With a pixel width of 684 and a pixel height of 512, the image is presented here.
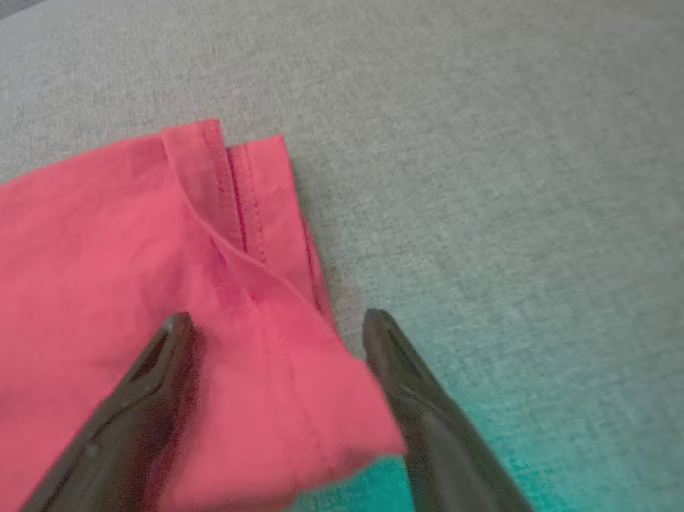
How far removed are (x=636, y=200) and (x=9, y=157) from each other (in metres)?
0.210

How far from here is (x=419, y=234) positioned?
4.85 inches

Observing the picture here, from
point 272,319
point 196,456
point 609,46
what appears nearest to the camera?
point 196,456

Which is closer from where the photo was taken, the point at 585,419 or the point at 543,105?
the point at 585,419

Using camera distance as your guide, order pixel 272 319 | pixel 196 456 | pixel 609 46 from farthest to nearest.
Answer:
1. pixel 609 46
2. pixel 272 319
3. pixel 196 456

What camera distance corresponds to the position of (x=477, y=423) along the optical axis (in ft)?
0.322

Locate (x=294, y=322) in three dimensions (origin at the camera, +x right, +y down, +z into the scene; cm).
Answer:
(-1.1, 1.6, 10.0)

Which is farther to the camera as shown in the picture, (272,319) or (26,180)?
(26,180)

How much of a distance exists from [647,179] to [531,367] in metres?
0.066

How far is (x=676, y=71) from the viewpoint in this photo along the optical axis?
0.498 ft

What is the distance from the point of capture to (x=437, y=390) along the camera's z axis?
0.269 feet

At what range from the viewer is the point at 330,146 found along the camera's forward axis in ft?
0.466

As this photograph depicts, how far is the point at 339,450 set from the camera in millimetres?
81

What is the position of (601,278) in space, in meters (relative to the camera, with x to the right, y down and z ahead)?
(0.063, 0.006, 0.114)

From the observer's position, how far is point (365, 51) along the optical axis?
166mm

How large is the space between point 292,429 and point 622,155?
12.0cm

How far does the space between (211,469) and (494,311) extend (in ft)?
0.250

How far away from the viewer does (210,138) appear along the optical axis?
12.6cm

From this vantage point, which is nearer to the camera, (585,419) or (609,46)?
(585,419)

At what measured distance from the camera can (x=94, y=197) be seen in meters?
0.122

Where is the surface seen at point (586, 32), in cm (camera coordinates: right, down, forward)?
(8.4, -7.7, 16.5)

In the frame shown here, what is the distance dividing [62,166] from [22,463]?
0.298 feet

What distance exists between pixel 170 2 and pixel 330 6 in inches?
3.22
